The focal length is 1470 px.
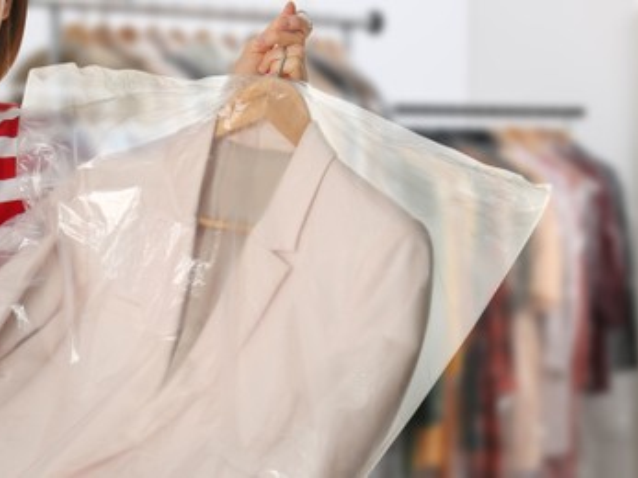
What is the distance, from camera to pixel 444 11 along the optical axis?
430cm

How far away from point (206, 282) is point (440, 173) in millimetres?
181

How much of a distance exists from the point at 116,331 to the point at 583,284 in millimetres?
2623

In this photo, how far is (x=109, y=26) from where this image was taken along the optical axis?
290cm

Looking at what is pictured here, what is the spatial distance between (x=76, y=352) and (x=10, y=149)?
202 mm

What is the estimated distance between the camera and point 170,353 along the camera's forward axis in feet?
3.31

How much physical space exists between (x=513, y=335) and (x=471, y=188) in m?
2.34

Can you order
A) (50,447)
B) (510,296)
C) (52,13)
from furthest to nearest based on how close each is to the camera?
(510,296), (52,13), (50,447)

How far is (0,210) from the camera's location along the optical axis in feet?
3.66

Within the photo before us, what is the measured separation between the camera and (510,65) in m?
4.42

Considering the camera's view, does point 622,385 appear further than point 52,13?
Yes

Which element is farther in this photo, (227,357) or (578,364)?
(578,364)

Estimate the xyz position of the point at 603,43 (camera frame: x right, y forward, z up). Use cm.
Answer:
(82, 418, 56)

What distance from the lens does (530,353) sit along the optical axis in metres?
3.38

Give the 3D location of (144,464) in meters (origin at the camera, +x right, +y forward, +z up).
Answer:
(-0.12, 1.00, -0.15)

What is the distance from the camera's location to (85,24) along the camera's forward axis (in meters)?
2.85

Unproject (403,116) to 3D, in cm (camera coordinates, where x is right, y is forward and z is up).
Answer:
(21, 370, 31)

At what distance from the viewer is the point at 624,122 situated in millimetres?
4139

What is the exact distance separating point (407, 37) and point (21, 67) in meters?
1.50

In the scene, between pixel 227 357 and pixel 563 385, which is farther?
pixel 563 385

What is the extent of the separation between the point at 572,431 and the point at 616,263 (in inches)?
16.8

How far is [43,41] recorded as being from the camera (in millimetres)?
3054

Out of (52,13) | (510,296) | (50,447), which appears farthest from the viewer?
(510,296)
